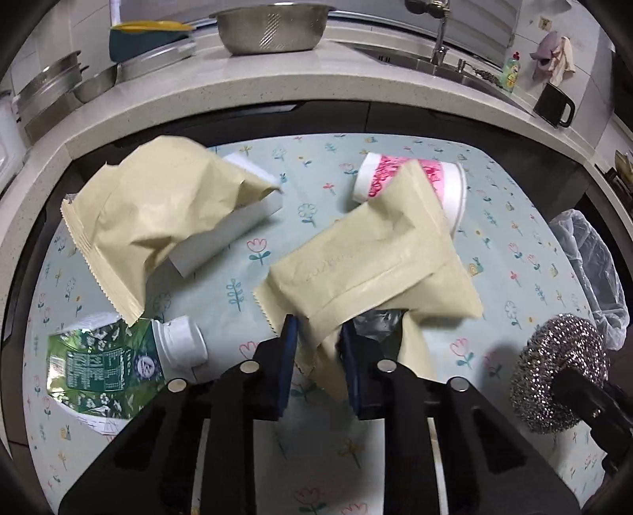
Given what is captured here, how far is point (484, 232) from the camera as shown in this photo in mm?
197

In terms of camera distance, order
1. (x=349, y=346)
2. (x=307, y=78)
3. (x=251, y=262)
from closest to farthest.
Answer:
(x=349, y=346) → (x=251, y=262) → (x=307, y=78)

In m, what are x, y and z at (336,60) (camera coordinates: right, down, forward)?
(0.032, -0.341, 0.319)

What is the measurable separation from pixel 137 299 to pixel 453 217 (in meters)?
0.21

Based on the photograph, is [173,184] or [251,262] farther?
[251,262]

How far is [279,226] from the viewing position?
0.618 feet

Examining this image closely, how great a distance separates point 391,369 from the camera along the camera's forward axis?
0.07m

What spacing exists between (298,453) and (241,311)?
0.10 metres

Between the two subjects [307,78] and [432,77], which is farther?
[432,77]

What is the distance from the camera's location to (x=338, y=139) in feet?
0.89

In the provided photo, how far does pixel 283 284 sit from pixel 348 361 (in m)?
0.06

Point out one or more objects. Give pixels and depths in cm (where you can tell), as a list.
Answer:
- crushed green-labelled bottle [119,361]
- tipped pink-and-white paper cup [443,178]: 16.2 cm
- speckled kitchen counter [277,91]: 26.3 cm
- flower-printed tablecloth [495,206]: 22.4 cm
- crumpled beige wrapper [158,214]: 9.6 cm
- white box [237,234]: 17.6 cm

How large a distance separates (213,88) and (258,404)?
13.08 inches

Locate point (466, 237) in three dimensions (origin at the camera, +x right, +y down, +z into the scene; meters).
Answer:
(0.135, -0.018, 0.192)

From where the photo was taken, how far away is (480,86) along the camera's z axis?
0.57 m

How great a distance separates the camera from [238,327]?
0.14m

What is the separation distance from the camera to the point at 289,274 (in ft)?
0.41

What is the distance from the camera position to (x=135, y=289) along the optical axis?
0.10 m
